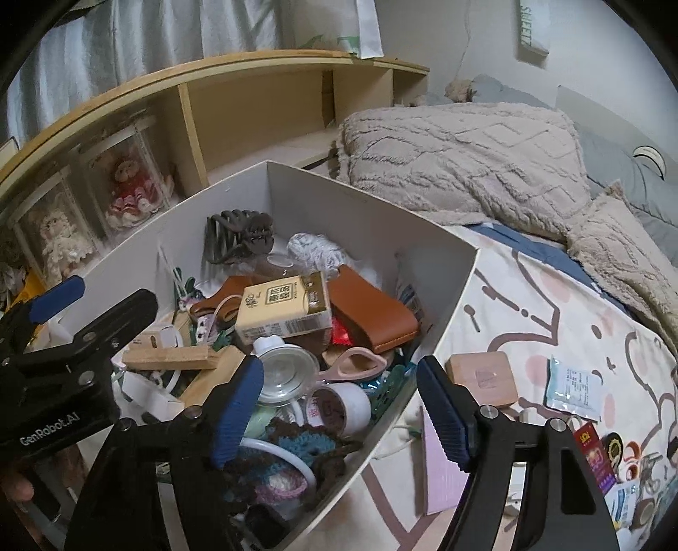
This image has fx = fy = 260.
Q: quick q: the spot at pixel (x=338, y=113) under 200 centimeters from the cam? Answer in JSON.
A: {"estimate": true}
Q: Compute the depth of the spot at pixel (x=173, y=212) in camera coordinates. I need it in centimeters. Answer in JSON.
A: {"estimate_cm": 21.6}
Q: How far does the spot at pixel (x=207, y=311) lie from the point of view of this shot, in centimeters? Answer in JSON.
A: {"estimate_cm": 21.9}
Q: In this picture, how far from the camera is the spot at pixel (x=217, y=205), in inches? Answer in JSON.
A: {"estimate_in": 10.2}
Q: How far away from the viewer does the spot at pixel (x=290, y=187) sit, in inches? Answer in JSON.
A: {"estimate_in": 11.4}
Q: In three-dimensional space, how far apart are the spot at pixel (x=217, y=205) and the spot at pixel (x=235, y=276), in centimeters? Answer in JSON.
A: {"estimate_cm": 8.4}
